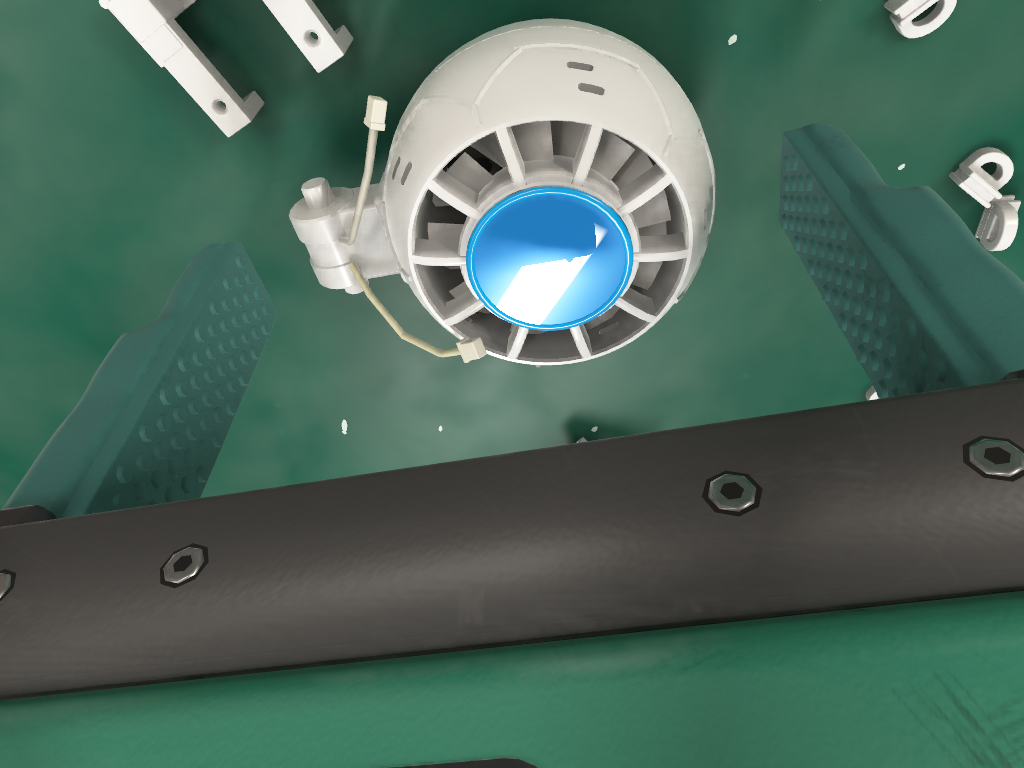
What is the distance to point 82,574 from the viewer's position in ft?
0.23

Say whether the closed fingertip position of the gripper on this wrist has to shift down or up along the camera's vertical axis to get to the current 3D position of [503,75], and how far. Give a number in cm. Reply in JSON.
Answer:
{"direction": "up", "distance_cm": 2.2}

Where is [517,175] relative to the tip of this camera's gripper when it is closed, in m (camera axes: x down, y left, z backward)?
(-0.005, -0.002, 0.024)

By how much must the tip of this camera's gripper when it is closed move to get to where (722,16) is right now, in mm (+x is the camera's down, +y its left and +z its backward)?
(-48, -47, -6)

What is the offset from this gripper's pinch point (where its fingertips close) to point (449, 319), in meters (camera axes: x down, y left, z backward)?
(0.019, 0.012, 0.001)

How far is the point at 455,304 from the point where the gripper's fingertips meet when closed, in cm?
1.9

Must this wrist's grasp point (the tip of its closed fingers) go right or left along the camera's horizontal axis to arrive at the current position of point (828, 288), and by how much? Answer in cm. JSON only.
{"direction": "right", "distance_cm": 5.5}

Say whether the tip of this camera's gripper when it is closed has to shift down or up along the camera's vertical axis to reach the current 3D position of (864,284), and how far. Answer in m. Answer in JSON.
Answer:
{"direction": "down", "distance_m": 0.018}

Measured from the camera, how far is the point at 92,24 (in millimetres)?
158

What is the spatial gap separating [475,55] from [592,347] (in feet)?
0.21

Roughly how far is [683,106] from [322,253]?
0.268 feet

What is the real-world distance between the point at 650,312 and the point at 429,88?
61mm

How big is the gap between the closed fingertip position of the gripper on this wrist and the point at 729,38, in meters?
0.07

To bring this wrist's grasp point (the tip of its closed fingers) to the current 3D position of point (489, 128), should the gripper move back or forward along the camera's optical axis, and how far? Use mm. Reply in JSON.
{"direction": "back", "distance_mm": 28}

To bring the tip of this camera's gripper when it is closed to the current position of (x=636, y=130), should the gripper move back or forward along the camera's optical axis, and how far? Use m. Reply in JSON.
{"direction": "back", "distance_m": 0.027}

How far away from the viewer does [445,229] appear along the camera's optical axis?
14.2 cm

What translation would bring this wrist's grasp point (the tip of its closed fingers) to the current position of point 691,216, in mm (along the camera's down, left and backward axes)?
(1, -34, 17)

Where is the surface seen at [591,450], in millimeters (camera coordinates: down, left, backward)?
(6, -7, -67)

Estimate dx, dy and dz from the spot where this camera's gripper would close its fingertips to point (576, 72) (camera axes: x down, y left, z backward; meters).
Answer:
(-0.022, -0.012, 0.026)

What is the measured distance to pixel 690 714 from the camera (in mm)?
47
